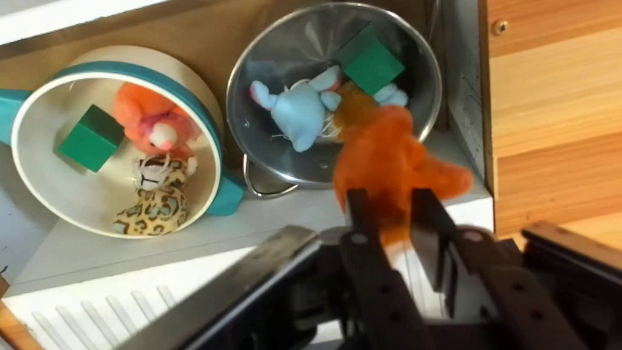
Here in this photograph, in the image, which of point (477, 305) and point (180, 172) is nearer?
point (477, 305)

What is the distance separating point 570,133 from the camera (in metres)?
0.240

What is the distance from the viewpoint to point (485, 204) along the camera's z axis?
0.268 meters

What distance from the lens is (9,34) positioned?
231 millimetres

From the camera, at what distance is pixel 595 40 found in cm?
21.3

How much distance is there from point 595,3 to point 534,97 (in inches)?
1.94

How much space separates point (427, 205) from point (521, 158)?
130 millimetres

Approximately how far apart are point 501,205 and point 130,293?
24.4 cm

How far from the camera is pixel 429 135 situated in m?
0.337

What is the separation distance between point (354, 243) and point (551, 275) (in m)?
0.054

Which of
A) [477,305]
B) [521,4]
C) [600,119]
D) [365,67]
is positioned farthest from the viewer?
[365,67]

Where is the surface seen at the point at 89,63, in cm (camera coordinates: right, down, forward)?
(-12.8, -6.5, 26.3)

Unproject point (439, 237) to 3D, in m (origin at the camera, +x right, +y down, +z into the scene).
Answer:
(0.038, 0.018, 0.130)

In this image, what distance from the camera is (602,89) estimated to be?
226mm

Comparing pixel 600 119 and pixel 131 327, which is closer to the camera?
pixel 600 119

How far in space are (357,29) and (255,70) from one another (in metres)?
0.070

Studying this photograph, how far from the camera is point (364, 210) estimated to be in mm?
143

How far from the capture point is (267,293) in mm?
105

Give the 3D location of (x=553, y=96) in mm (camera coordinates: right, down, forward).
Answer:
(125, -40, 229)

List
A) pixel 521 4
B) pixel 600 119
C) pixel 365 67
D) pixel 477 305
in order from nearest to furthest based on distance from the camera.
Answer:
1. pixel 477 305
2. pixel 521 4
3. pixel 600 119
4. pixel 365 67

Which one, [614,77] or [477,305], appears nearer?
[477,305]

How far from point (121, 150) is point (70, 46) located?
7.9 cm

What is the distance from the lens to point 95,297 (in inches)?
11.96
